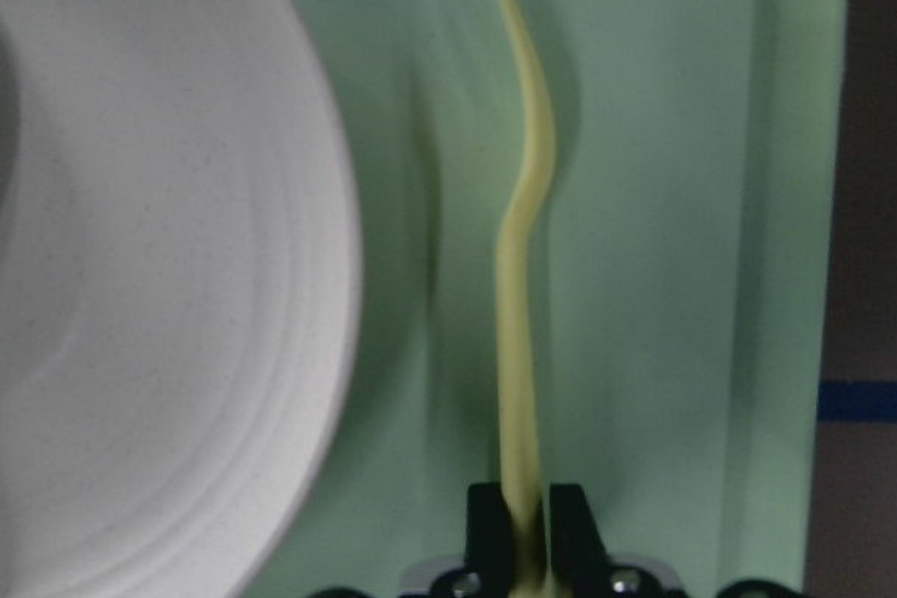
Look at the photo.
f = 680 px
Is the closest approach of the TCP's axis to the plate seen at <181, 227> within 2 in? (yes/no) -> no
